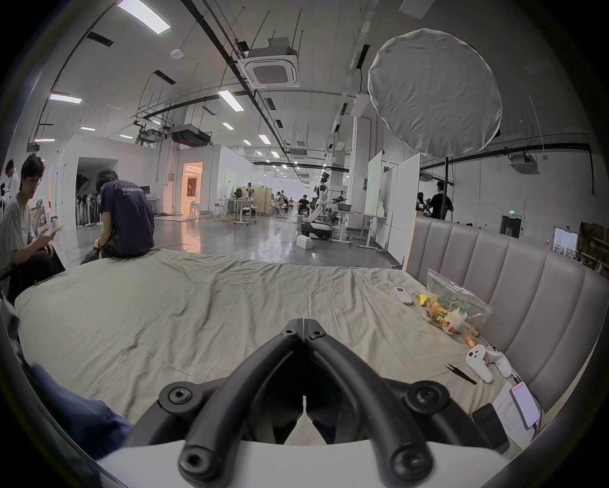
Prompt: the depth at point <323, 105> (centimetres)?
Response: ~534.4 centimetres

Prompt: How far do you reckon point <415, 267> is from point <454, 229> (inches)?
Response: ~13.5 inches

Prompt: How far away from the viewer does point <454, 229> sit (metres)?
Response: ~0.615 metres

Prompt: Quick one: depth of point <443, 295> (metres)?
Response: ~0.434 metres

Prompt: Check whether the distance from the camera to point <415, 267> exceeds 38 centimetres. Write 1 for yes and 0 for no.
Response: 1

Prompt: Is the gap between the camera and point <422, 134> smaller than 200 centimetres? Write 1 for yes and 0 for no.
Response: 1

